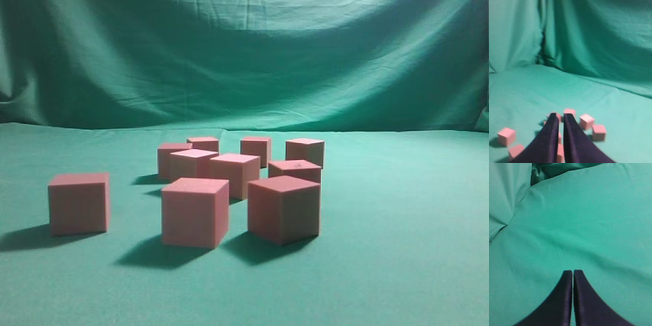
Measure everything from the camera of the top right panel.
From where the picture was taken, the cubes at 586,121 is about 483 mm away.
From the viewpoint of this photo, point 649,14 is 672 mm away.
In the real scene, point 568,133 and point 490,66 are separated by 911 mm, point to point.
